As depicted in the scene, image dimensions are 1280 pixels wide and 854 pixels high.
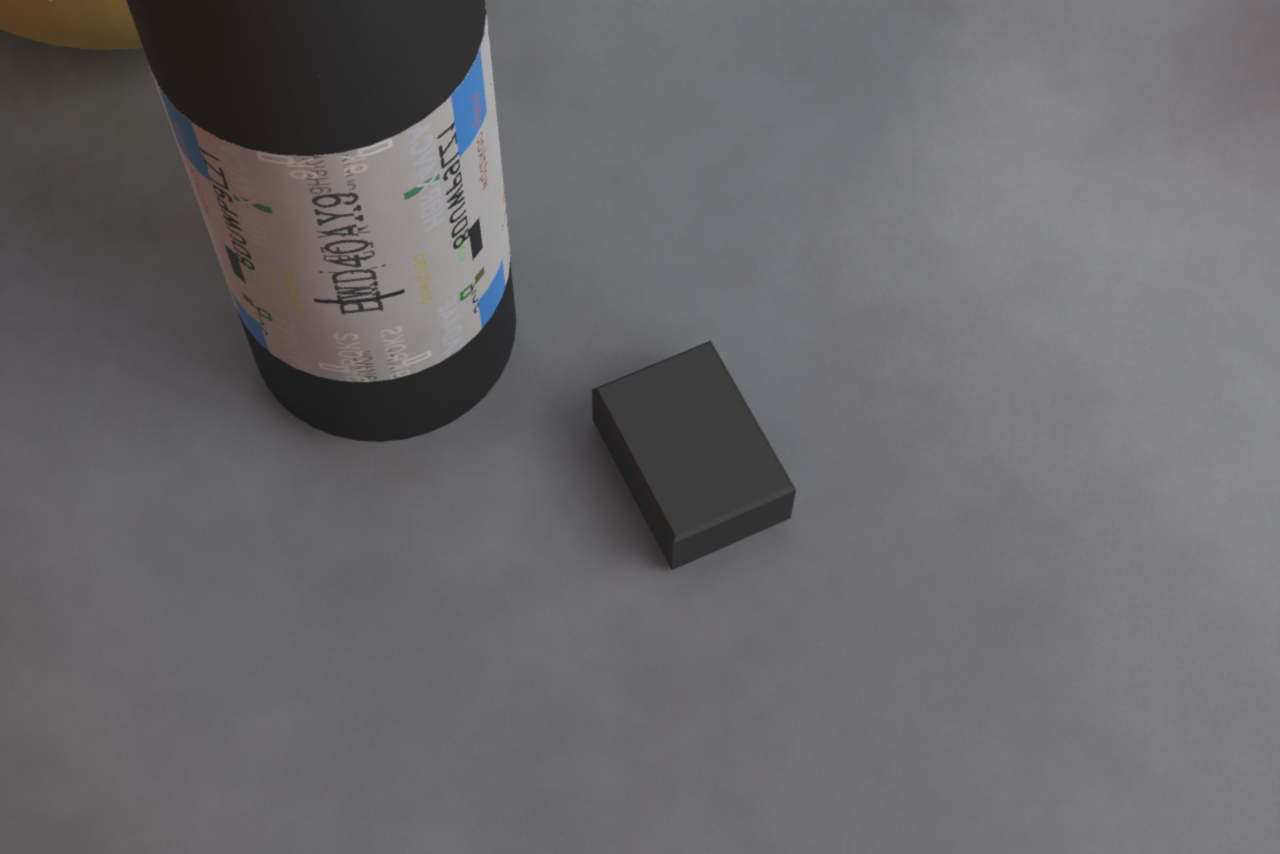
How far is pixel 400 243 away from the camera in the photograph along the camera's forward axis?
49.5 centimetres

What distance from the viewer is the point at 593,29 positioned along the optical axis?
26.34 inches

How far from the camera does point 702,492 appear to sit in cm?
55.6

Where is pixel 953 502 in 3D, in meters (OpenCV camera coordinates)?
(0.100, 0.024, 0.582)

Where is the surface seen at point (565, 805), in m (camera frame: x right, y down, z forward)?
(-0.022, 0.111, 0.535)

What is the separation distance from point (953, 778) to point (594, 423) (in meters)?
0.16

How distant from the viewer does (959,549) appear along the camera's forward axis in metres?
0.57

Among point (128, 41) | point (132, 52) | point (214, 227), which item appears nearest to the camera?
point (214, 227)

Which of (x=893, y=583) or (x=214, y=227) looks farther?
(x=893, y=583)

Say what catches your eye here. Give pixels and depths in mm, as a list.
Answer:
- block (692,454): 562 mm

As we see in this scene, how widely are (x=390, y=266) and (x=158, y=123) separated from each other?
18.9cm

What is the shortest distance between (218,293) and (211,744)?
0.16 m

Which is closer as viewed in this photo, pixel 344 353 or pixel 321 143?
pixel 321 143

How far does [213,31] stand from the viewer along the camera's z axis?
16.28 inches

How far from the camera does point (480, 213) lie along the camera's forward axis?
1.696 ft

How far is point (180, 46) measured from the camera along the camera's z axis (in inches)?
16.77

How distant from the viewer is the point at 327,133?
1.461 ft

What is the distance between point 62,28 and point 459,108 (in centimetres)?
19.5
